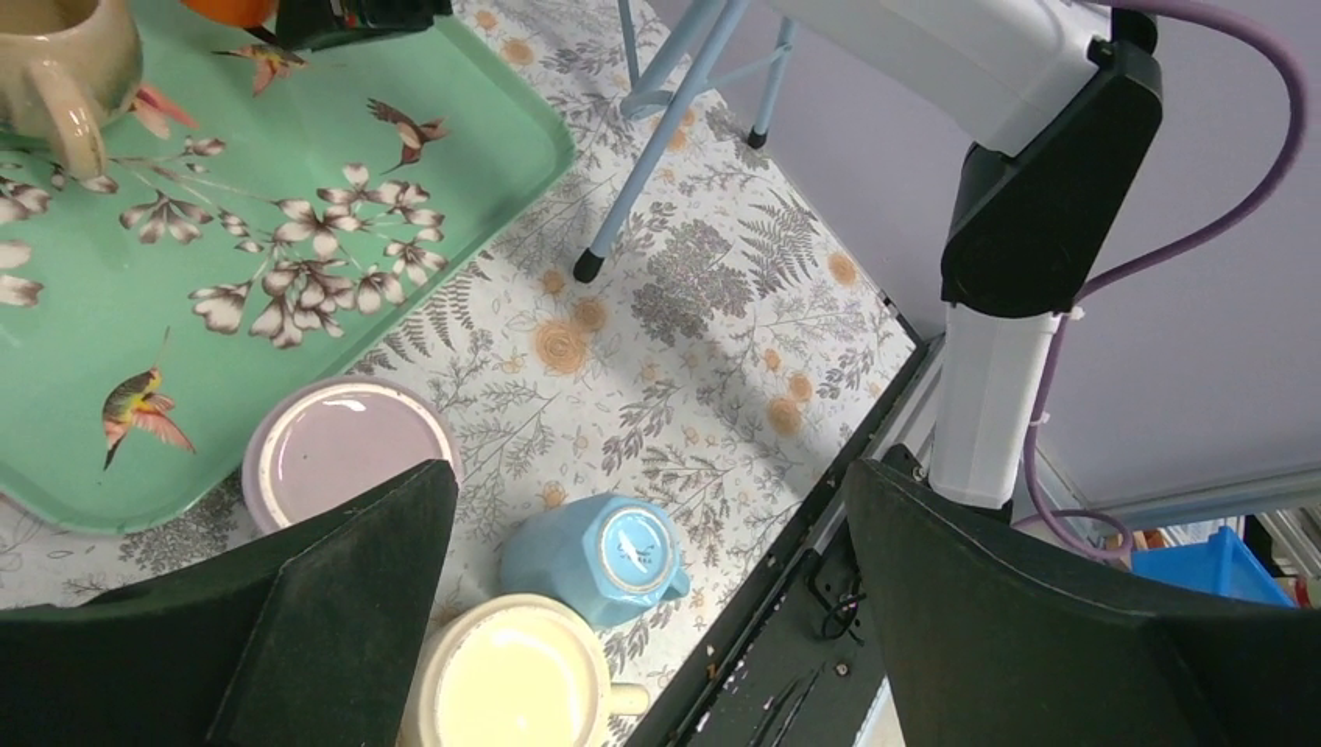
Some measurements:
how far away is the blue mug near [594, 556] from the camera in this shot
Answer:
The blue mug near [594, 556] appears at a camera distance of 35.7cm.
Give an estimate of the distance between the cream mug near [70, 45] and the blue mug near [594, 556].
Answer:
The distance of the cream mug near [70, 45] from the blue mug near [594, 556] is about 36.8cm.
5cm: is the blue mug near [594, 556] wider than that? (yes/no)
Answer:
yes
